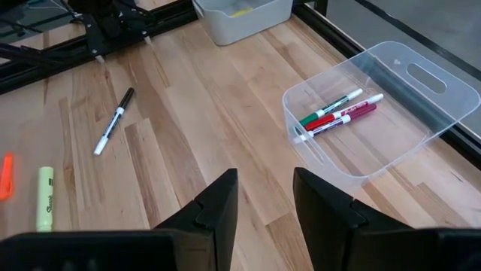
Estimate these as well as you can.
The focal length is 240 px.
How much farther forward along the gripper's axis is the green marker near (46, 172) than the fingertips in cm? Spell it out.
twenty-two centimetres
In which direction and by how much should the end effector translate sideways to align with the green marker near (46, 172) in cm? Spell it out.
left: thirty-one centimetres
